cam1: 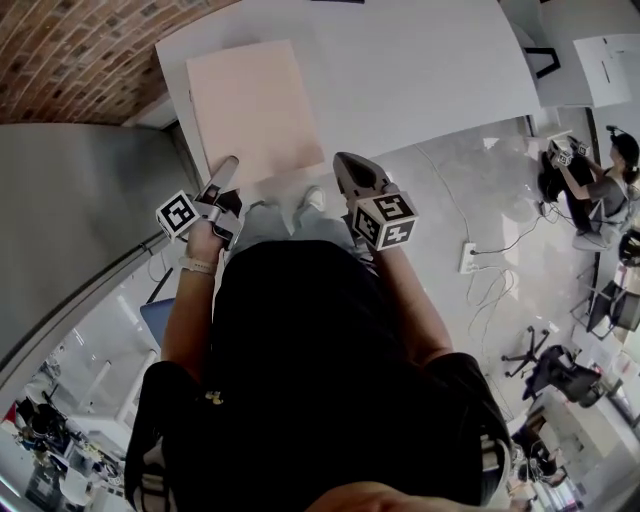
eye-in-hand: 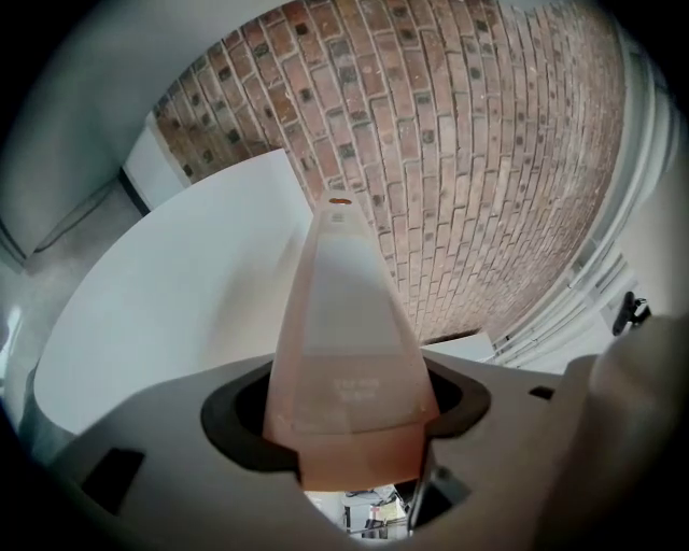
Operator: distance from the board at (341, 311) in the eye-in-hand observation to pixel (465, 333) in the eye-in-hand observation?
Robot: Going straight from the board at (341, 311) in the eye-in-hand observation to pixel (465, 333) in the eye-in-hand observation covers 78.5 inches.
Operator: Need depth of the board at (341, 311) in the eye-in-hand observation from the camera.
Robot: The estimated depth of the board at (341, 311) in the eye-in-hand observation from the camera is 3.9 inches.
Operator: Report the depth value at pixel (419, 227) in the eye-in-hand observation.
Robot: Pixel (419, 227) in the eye-in-hand observation appears at a camera distance of 23.1 inches.
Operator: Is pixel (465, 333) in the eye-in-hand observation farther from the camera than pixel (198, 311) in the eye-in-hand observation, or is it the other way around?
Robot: Between pixel (465, 333) in the eye-in-hand observation and pixel (198, 311) in the eye-in-hand observation, the greater distance from the camera belongs to pixel (465, 333) in the eye-in-hand observation.
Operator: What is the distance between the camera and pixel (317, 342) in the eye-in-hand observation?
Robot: The camera sees pixel (317, 342) in the eye-in-hand observation at a depth of 3.4 inches.
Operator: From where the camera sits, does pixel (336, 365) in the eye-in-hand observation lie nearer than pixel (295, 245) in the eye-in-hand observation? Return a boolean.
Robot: True
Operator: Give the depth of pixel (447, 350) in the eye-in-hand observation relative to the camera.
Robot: Measured from the camera, pixel (447, 350) in the eye-in-hand observation is 54.6 inches away.
